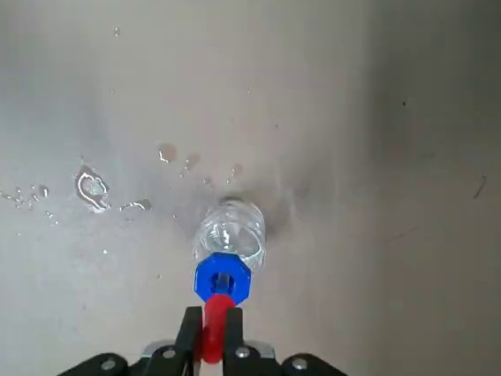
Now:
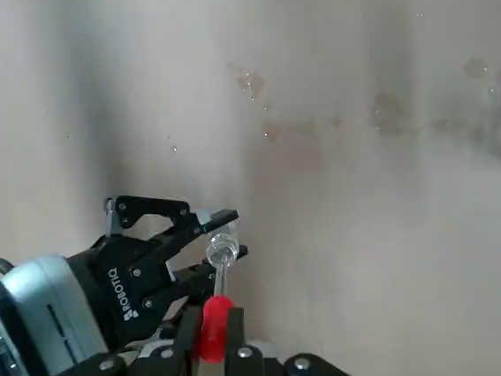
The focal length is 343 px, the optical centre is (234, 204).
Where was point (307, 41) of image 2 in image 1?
[1, 98]
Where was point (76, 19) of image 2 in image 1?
out of view
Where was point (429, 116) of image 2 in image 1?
[131, 194]
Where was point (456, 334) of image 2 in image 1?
out of view
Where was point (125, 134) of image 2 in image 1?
out of view
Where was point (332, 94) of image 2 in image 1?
[35, 160]
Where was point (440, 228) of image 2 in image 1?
[153, 305]
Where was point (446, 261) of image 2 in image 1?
[162, 336]
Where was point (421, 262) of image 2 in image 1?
[141, 337]
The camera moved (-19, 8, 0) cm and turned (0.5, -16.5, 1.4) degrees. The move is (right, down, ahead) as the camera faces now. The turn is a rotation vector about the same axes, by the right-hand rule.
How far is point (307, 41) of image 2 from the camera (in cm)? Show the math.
Match in image 1: (1, 98)
Lens distortion: small
Without the rotation = (1, 98) rotated by (-0.5, 16.5, -1.4) degrees = (123, 119)
Parallax in x = 123 - 307 = -184 px
Pixels from centre = 123 - 234 = -111 px
Depth = (focal length * move right - pixels from centre * move ahead) / parallax = (343 * (-19) - (-111) * 0) / (-184) = (-6517 - 0) / (-184) = -6517 / (-184) = 35.4 cm
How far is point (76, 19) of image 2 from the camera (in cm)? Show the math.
Match in image 1: out of view, so can't triangulate
Estimated depth ~ 44.1 cm
